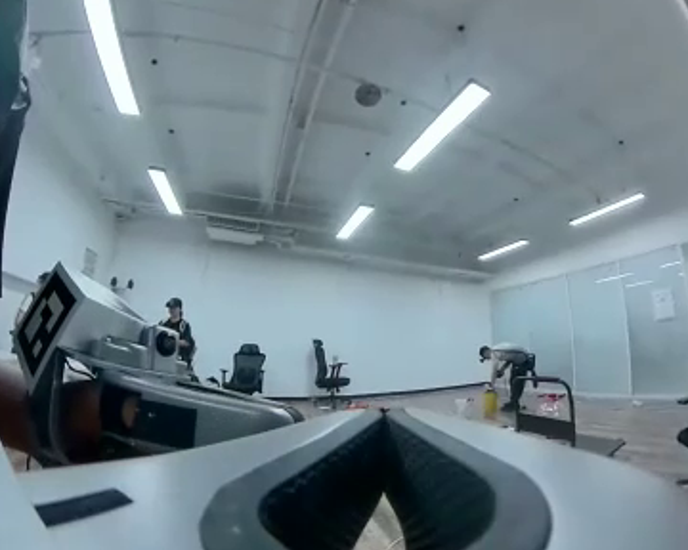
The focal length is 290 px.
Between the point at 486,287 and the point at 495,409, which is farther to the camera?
the point at 486,287

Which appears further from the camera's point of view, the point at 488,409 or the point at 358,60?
the point at 488,409

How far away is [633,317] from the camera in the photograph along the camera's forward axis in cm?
326.1

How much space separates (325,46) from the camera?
2276mm

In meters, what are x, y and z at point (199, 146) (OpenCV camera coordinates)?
(-2.056, -1.781, 3.684)

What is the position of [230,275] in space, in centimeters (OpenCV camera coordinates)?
(-215.6, 2.3, 534.9)

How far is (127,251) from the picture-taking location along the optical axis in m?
4.997

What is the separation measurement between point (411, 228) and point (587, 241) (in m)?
3.542

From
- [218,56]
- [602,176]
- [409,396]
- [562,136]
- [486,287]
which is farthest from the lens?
[486,287]

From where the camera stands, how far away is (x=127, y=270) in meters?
4.929

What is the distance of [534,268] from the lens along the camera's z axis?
5322 millimetres

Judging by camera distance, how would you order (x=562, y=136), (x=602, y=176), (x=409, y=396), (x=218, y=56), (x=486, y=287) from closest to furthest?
(x=218, y=56) < (x=562, y=136) < (x=602, y=176) < (x=409, y=396) < (x=486, y=287)

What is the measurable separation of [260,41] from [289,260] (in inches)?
154.78

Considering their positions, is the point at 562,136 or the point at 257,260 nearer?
the point at 562,136

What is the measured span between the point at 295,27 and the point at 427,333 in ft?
18.595

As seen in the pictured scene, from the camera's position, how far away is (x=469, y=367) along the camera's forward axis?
600.0cm

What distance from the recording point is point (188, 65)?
2465 millimetres

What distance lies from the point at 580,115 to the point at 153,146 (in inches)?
225.39

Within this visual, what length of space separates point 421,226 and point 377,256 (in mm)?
1155

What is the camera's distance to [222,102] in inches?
116.85

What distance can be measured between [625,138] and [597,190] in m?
1.391

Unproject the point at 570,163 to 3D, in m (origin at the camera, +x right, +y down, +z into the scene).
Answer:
(3.368, -1.695, 3.371)

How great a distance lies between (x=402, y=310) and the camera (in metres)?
5.958
